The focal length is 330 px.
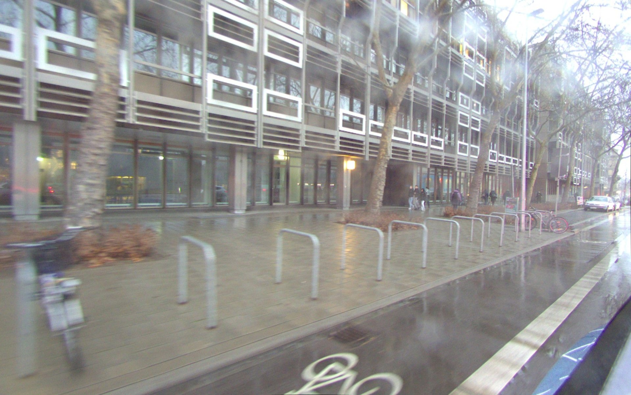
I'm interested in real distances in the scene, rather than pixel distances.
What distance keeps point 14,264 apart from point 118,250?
1.45 metres

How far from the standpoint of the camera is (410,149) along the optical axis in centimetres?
2249

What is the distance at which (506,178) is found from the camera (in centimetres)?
3966

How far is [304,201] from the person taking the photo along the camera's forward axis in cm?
2132

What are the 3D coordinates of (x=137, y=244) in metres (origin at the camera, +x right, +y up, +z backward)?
(-3.45, -0.97, -6.48)

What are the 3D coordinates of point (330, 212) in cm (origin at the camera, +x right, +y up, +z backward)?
(101, -96, -1714)

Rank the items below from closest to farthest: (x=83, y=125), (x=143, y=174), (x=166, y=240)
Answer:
1. (x=83, y=125)
2. (x=166, y=240)
3. (x=143, y=174)

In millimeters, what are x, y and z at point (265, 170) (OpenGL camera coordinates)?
(-2783, 1342, -19861)

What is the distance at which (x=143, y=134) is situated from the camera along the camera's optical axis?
13.3 meters

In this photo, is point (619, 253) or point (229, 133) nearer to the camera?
point (619, 253)

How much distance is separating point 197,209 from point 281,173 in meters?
8.43

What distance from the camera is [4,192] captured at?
38.7ft

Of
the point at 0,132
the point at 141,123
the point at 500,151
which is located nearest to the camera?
the point at 141,123

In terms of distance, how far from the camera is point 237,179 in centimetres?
1503

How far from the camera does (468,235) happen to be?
11186 millimetres

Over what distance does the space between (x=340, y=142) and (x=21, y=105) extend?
13.1 metres

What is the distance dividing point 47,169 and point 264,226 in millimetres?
9000

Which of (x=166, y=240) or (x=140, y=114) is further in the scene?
(x=140, y=114)

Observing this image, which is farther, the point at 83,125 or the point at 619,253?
the point at 619,253

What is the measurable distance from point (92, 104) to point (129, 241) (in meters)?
2.78

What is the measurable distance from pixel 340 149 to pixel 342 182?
10.2 feet

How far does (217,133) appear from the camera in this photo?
41.7ft

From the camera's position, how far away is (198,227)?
1016 cm
